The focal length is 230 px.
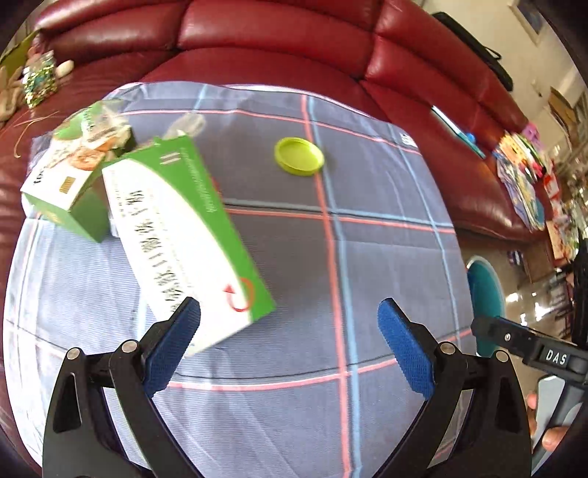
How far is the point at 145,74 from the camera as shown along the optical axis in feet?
1.30

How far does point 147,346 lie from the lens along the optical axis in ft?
0.21

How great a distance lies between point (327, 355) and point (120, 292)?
180mm

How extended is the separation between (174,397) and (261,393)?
0.07 meters

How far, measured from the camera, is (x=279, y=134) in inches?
10.66

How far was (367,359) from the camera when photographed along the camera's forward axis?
173 mm

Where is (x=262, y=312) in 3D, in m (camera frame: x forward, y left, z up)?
(0.142, 0.017, -0.048)

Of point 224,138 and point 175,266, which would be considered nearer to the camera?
point 175,266

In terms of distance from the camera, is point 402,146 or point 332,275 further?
point 402,146

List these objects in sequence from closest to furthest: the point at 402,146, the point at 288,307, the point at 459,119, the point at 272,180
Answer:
the point at 288,307 < the point at 272,180 < the point at 402,146 < the point at 459,119

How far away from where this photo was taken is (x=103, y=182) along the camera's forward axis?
0.13 metres

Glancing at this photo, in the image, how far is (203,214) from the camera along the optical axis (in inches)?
5.52

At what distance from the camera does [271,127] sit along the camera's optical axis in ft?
0.90

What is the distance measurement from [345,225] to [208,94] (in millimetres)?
278

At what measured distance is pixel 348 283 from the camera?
7.93 inches

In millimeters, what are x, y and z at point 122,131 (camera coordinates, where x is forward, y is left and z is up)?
(141, 144, 94)

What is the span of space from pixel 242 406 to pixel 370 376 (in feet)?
0.37
